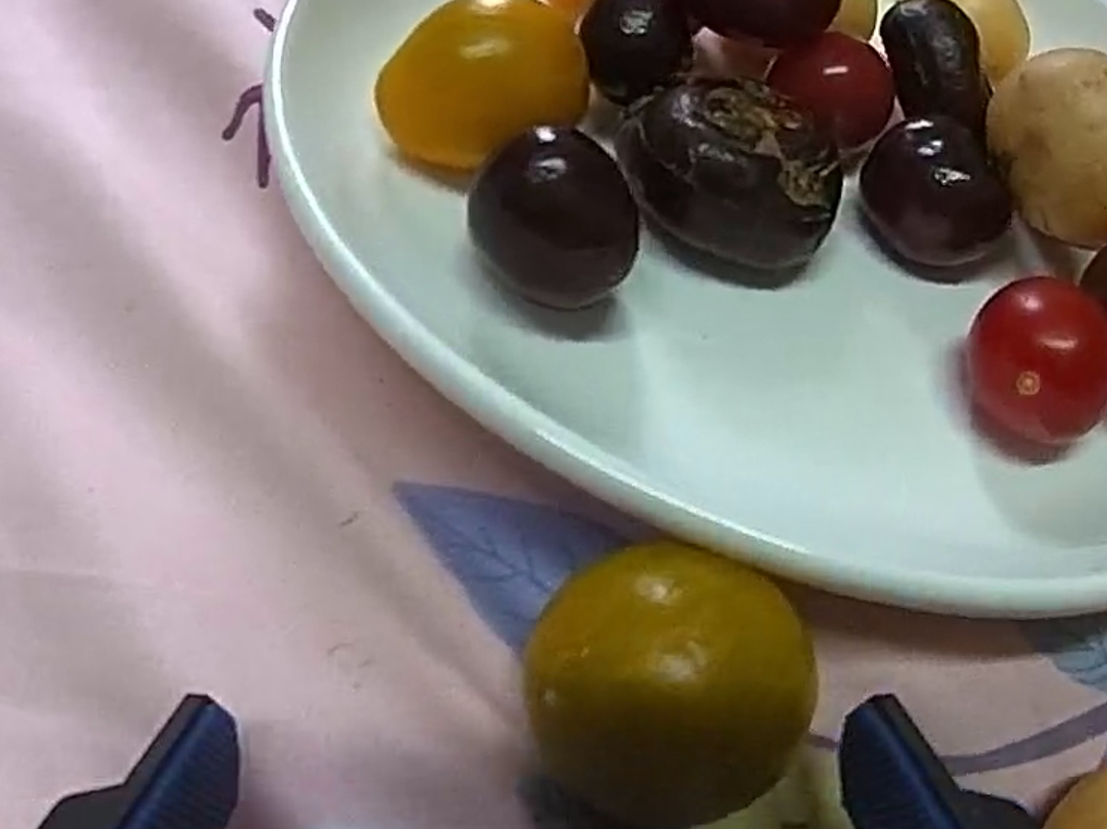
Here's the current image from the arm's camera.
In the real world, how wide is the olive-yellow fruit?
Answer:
It's about 39 millimetres across.
